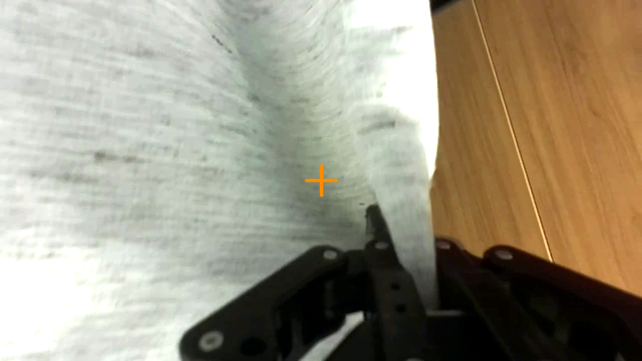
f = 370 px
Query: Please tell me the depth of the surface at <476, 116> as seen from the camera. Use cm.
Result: Along the camera's viewing axis, the surface at <476, 116> is 101.1 centimetres out.
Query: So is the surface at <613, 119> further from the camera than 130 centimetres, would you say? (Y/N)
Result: N
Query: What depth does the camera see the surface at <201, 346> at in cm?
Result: From the viewpoint of this photo, the surface at <201, 346> is 8.3 centimetres away.
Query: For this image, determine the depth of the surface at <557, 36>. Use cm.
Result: In this image, the depth of the surface at <557, 36> is roughly 85.0 centimetres.
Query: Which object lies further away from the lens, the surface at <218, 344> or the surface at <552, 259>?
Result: Of the surface at <218, 344> and the surface at <552, 259>, the one sitting further away is the surface at <552, 259>.
